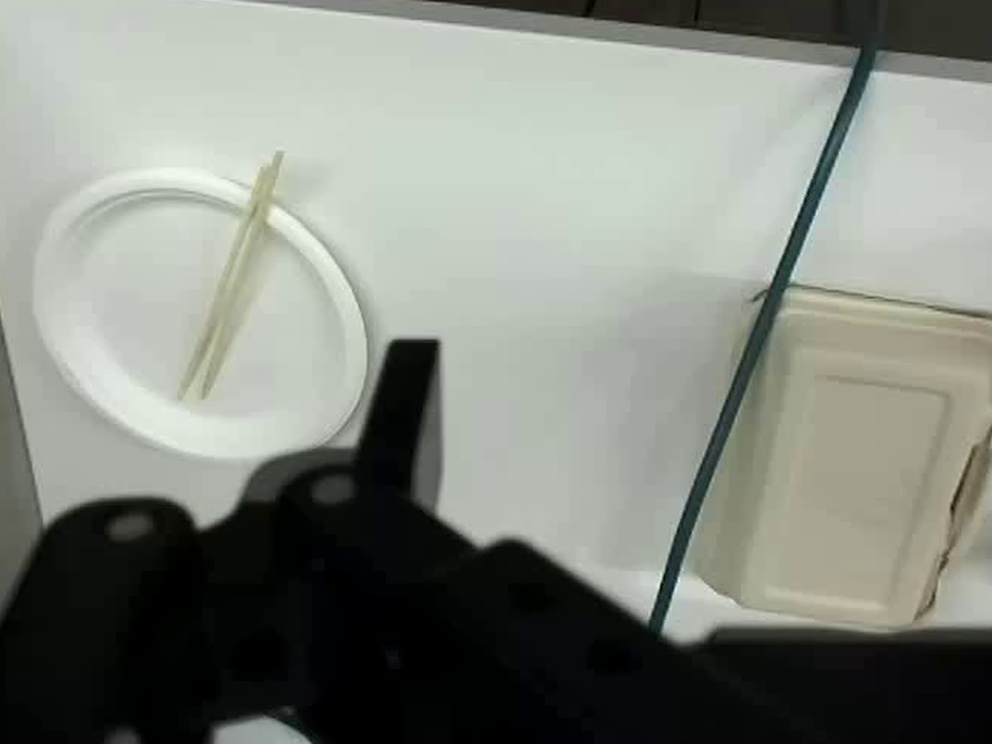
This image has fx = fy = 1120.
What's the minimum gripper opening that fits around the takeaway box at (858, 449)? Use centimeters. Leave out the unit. 14.6
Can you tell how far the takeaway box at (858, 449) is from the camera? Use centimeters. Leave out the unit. 62.3
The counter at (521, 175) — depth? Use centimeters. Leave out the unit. 65.7
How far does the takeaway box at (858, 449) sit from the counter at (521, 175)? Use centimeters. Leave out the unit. 24.5
